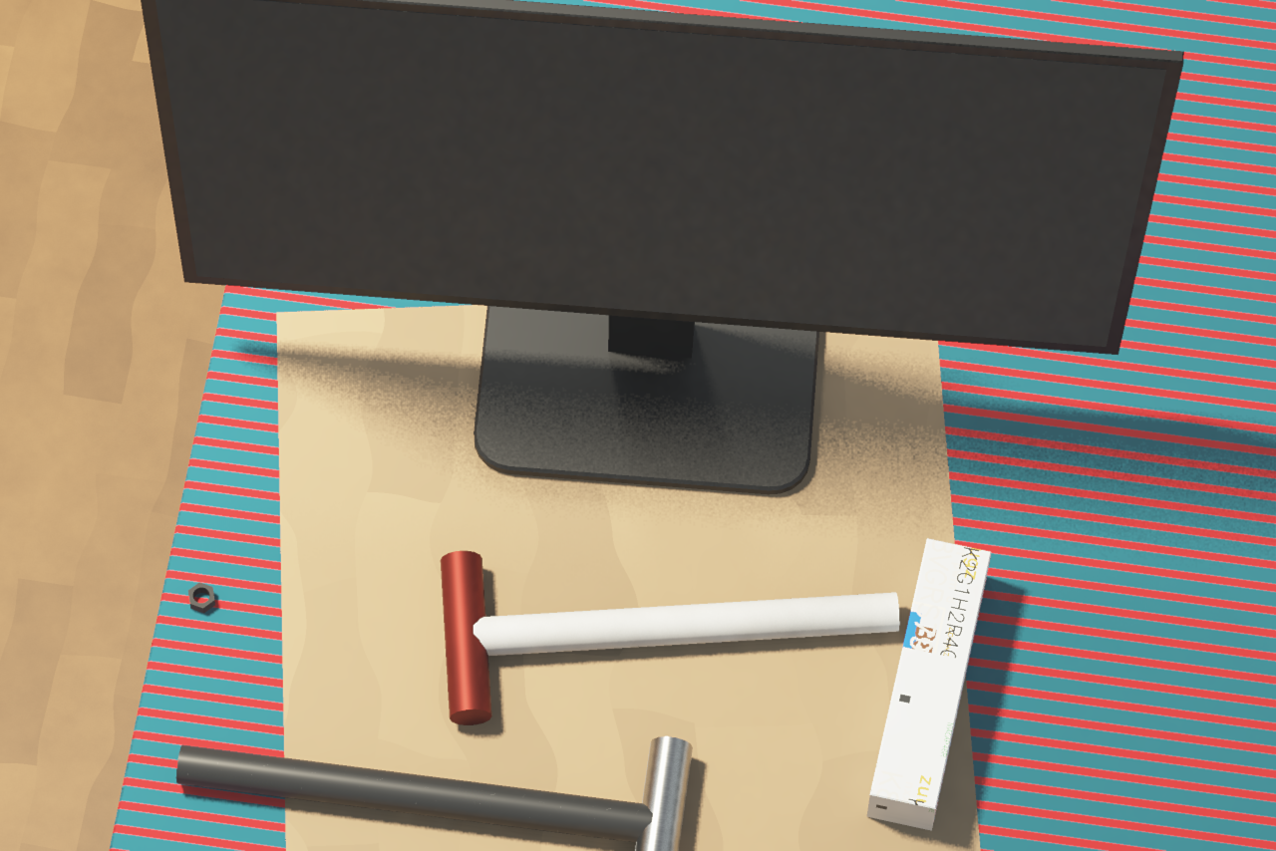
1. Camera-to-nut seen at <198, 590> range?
The distance from the camera to the nut seen at <198, 590> is 3.12 meters.
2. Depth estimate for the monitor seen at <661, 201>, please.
The depth of the monitor seen at <661, 201> is 2.98 meters.
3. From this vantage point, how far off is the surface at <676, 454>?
The distance from the camera to the surface at <676, 454> is 3.16 meters.
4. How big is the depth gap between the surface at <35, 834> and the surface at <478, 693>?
The distance from the camera to the surface at <35, 834> exceeds that to the surface at <478, 693> by 0.98 meters.
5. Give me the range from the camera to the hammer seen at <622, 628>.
From the lens, the hammer seen at <622, 628> is about 3.09 meters away.
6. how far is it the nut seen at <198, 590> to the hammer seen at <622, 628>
The direct distance between the nut seen at <198, 590> and the hammer seen at <622, 628> works out to 0.27 meters.
